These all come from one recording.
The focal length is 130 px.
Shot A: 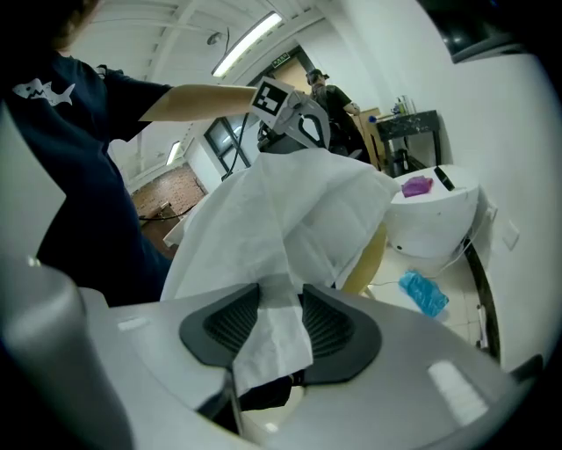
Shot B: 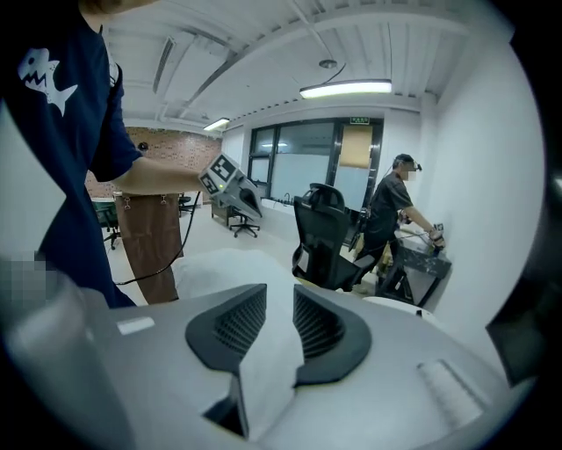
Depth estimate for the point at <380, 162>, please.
~1.78 m
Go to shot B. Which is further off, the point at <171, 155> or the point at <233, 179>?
The point at <171, 155>
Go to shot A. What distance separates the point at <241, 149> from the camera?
~3.26 m
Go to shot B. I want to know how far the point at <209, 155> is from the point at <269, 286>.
~4.97 m
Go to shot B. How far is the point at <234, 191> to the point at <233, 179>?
~0.03 m
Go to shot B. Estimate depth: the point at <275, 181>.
~3.50 m
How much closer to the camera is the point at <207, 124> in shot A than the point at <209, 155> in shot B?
1.02 m
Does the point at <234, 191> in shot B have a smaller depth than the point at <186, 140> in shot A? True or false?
True
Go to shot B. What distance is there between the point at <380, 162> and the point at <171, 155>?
~5.14 m
